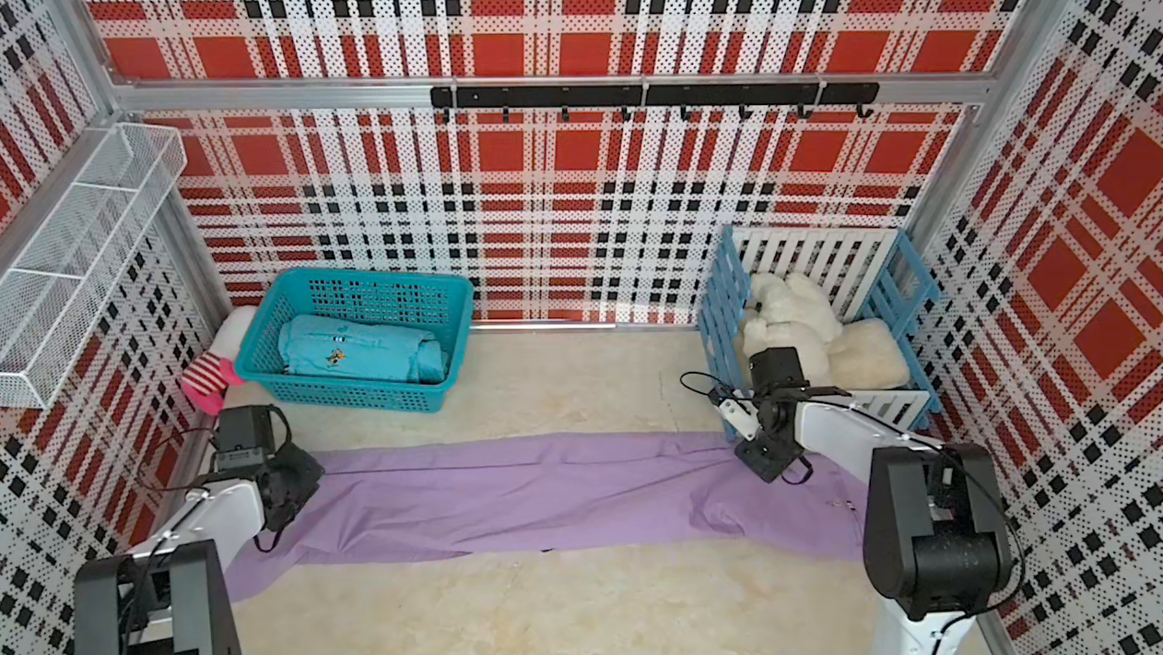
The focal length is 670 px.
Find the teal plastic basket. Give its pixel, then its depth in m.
(319, 339), 1.100 m
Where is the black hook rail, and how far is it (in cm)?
(807, 95), 90.6 cm
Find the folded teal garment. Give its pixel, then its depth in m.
(319, 343), 1.098 m
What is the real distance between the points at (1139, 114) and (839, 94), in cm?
31.6
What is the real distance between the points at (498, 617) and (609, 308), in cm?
62.5
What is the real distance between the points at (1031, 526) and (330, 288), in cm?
112.1
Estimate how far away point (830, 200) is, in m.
1.079
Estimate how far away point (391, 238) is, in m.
1.153
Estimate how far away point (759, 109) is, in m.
0.962
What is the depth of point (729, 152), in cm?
101.7
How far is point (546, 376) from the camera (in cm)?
116.9
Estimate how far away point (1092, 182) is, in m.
0.789
